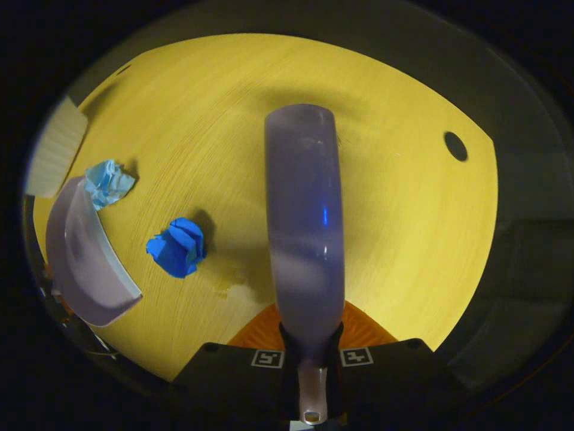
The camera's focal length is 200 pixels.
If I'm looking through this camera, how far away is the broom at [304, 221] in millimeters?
About 86 mm
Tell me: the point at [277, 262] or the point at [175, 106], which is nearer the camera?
The point at [277, 262]
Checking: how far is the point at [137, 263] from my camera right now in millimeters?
About 169 mm
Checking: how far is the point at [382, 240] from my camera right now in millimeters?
About 170 mm
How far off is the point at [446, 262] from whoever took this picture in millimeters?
About 166 mm
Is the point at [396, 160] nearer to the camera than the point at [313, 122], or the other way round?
The point at [313, 122]
